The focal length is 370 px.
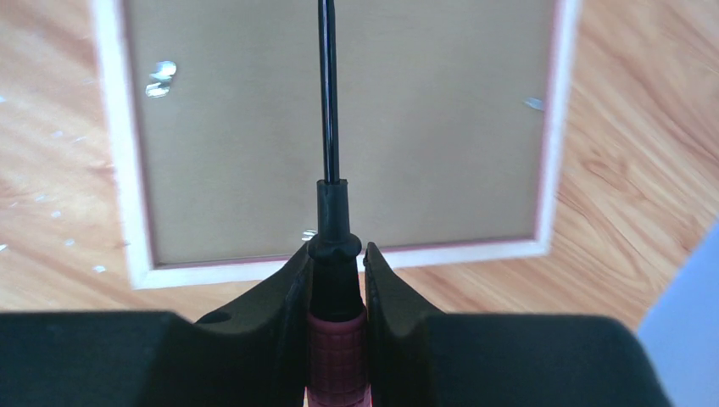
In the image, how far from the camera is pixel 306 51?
9.80 inches

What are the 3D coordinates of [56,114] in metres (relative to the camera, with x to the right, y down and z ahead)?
(-0.196, -0.057, 0.235)

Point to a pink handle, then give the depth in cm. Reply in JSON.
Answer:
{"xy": [337, 356], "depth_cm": 10.4}

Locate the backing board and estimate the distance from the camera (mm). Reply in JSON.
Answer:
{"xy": [423, 128], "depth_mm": 280}

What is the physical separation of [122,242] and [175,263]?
41 millimetres

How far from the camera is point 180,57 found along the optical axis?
0.235 m

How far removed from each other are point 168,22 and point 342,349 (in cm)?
23.3

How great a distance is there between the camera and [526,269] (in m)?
0.341

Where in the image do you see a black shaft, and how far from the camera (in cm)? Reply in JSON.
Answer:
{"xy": [329, 102], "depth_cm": 11.4}

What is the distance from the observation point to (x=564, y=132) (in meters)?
0.319

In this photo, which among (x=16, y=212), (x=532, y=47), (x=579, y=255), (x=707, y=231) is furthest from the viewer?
(x=707, y=231)

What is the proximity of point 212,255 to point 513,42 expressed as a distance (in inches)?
11.30

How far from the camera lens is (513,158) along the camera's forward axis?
0.313 metres

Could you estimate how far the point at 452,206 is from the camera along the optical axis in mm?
303

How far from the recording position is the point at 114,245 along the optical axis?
259 mm

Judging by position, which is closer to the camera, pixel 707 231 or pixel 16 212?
pixel 16 212

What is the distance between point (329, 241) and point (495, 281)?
275mm

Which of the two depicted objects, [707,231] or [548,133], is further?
[707,231]

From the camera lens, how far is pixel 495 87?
296 millimetres

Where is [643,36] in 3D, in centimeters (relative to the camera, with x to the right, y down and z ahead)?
(25.1, -14.4, 31.6)
